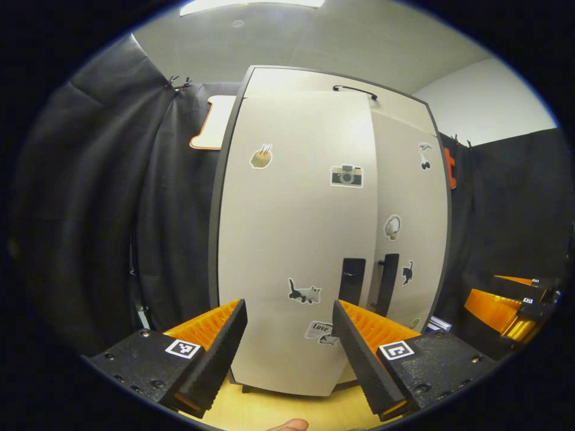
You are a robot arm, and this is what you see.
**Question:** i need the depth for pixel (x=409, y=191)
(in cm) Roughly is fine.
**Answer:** 30 centimeters.

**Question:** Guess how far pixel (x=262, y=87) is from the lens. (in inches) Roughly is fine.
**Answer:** Pixel (x=262, y=87) sits about 13 inches away.

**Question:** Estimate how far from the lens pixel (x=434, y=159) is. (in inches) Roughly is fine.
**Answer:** Estimated at 12 inches.

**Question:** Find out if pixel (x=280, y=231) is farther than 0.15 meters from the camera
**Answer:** yes

